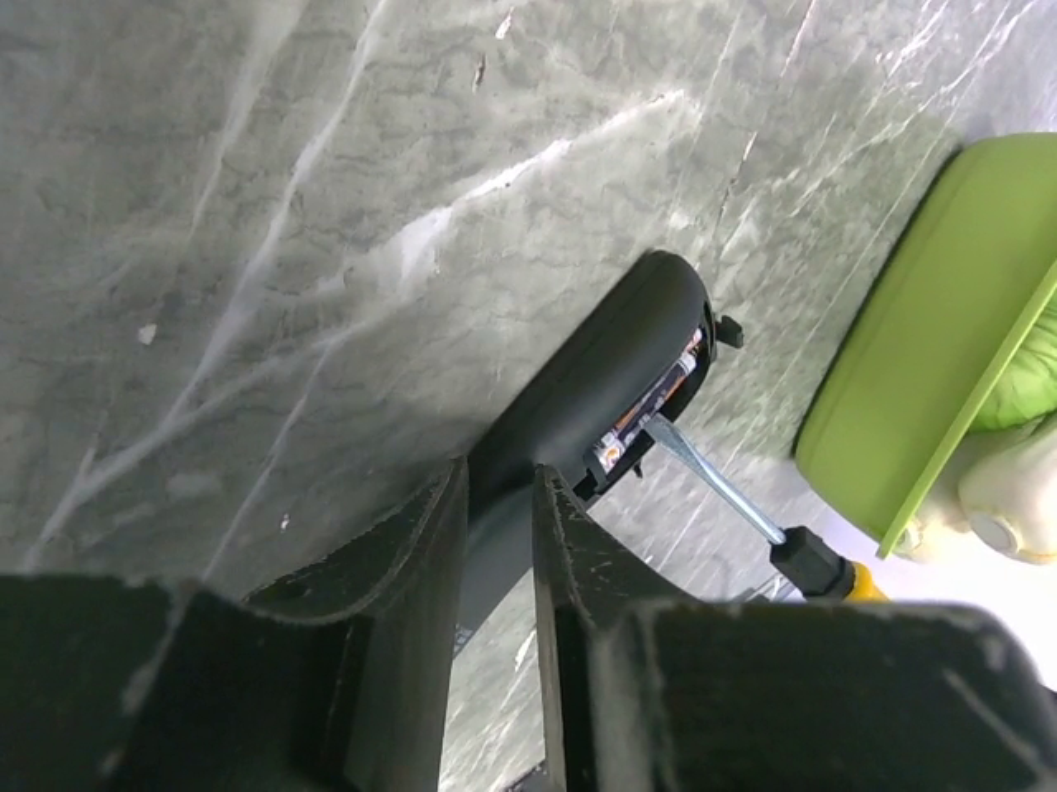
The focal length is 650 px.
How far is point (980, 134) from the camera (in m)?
0.396
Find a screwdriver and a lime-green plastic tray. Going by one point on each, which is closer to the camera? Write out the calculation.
Screwdriver: at (823, 576), depth ≈ 16.4 cm
Lime-green plastic tray: at (966, 284), depth ≈ 33.8 cm
Comparison: 16.4 < 33.8
Closer to the camera: screwdriver
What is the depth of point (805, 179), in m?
0.232
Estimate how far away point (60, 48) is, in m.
0.069
